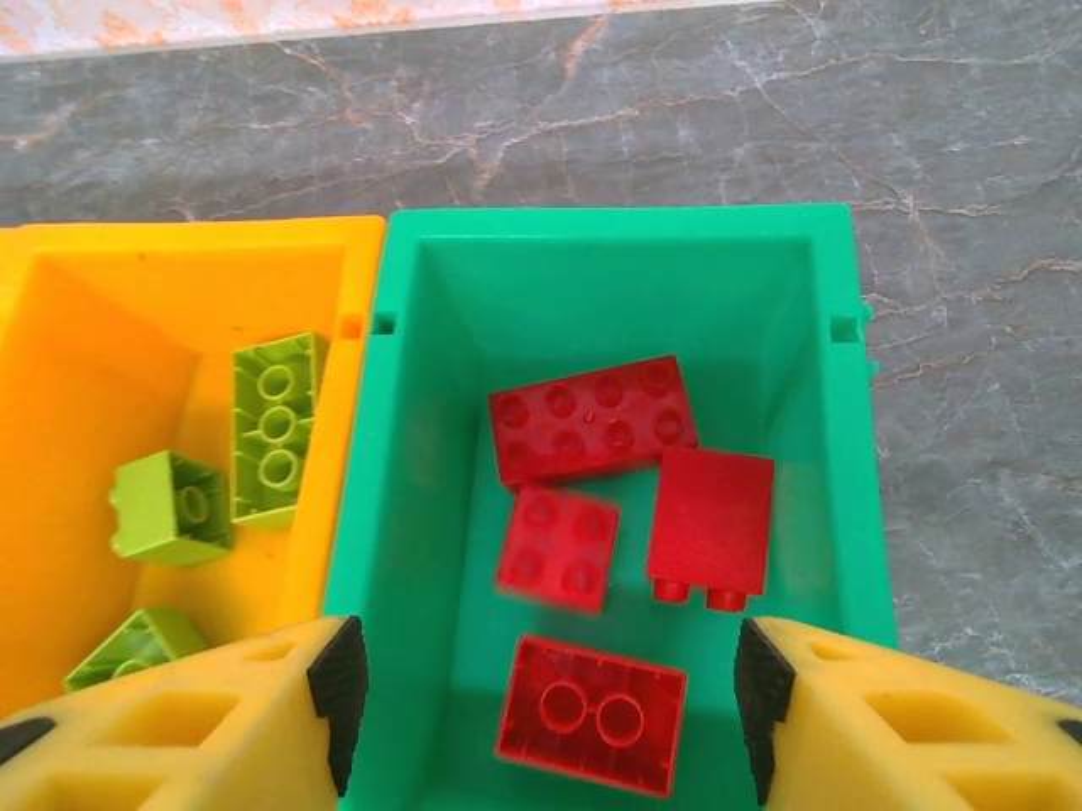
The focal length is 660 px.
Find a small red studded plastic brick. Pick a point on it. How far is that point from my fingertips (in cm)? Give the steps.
Where the fingertips would meet: pixel (550, 648), depth ~ 9.3 cm
Small red studded plastic brick: pixel (587, 713), depth ~ 18.0 cm
Forward = object depth - fingertip depth = 18.0 - 9.3 = 8.7 cm
Right of the fingertips ~ 1.0 cm
Down from the fingertips ~ 5.1 cm
Distance = sqrt(forward**2 + right**2 + down**2) = sqrt(8.7**2 + 1.0**2 + 5.1**2) = 10.1 cm
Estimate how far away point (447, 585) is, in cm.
20.2
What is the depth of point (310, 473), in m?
0.160
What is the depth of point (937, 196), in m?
0.245
